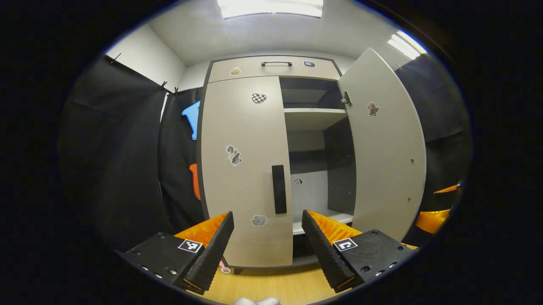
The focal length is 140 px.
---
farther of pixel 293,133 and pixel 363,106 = Pixel 293,133.
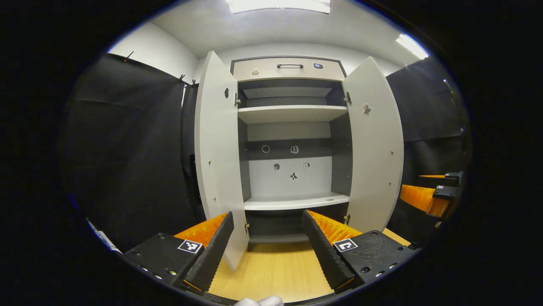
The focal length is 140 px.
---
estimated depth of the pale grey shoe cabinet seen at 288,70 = 47.4cm.
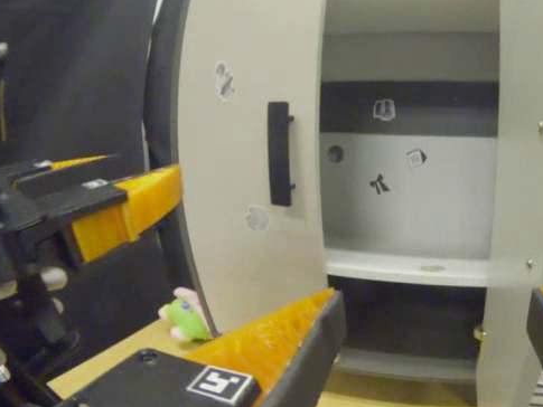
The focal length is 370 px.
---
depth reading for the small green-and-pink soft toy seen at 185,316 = 25.5cm.
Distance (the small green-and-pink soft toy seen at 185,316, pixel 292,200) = 16.2cm.
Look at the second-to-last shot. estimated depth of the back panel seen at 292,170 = 77.9cm.
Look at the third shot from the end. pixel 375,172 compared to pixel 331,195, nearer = Pixel 375,172.
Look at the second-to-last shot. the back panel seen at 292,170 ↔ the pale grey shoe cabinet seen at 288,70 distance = 59.6cm.
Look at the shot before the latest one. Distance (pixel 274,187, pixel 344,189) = 39.8cm.
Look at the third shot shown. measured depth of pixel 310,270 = 16.0cm.
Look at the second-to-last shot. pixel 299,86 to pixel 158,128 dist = 92.6cm.
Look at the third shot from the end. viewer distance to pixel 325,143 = 66.7cm.
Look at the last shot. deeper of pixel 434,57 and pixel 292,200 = Pixel 434,57.
